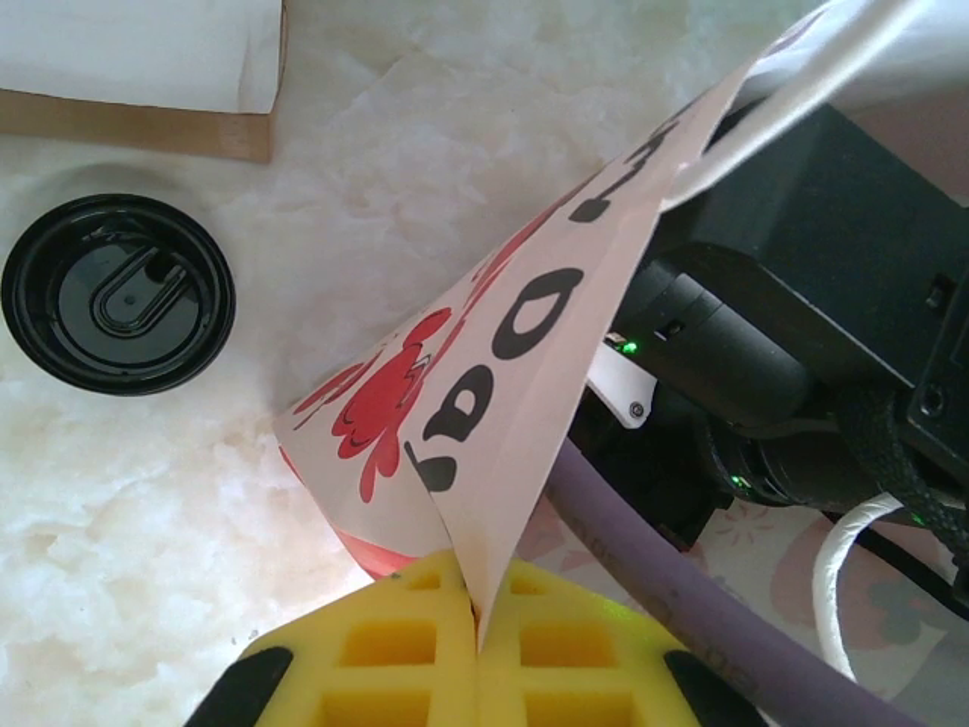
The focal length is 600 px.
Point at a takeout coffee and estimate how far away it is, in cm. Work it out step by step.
Position in the image: (118, 294)
Opposite edges: (118, 194), (118, 394)
Apparent size = 394 - 194 = 200 px
Actual size: about 8.9 cm
Distance = focal length * actual size / apparent size = 600 * 8.9 / 200 = 26.7 cm
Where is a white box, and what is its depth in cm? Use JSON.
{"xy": [137, 52], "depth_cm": 26.5}
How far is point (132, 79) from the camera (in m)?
0.264
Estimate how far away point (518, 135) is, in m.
0.361
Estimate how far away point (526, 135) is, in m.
0.363
